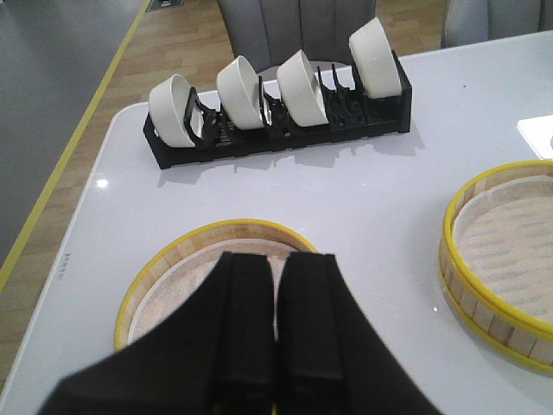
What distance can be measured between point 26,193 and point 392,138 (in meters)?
1.94

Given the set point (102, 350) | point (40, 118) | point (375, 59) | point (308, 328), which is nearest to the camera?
point (308, 328)

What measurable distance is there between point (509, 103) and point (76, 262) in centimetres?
67.8

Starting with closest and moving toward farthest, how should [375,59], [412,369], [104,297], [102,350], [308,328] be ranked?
[308,328]
[412,369]
[102,350]
[104,297]
[375,59]

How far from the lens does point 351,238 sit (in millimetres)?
529

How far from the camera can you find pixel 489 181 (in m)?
0.48

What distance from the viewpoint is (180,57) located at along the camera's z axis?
2883mm

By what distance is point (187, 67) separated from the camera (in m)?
2.77

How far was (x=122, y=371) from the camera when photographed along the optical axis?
0.216 feet

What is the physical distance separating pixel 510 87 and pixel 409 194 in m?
0.29

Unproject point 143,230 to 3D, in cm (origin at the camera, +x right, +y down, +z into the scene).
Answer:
(-18.9, 5.9, 59.9)

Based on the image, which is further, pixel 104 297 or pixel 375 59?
pixel 375 59

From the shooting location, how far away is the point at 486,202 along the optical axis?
1.594ft

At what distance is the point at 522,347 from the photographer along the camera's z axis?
0.37 m

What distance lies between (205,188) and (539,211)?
17.06 inches

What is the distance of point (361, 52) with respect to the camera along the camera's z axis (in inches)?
23.60

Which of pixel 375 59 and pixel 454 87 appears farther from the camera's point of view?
pixel 454 87

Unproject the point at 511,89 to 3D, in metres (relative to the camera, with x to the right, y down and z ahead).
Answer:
(0.378, -0.159, 0.688)

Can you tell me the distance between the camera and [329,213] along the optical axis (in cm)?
56.5

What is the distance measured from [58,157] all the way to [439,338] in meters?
2.22

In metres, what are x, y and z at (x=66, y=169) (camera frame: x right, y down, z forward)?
(-1.062, -0.097, 2.156)

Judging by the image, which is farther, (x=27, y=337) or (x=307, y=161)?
(x=307, y=161)

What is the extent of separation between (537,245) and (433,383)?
17.9 cm
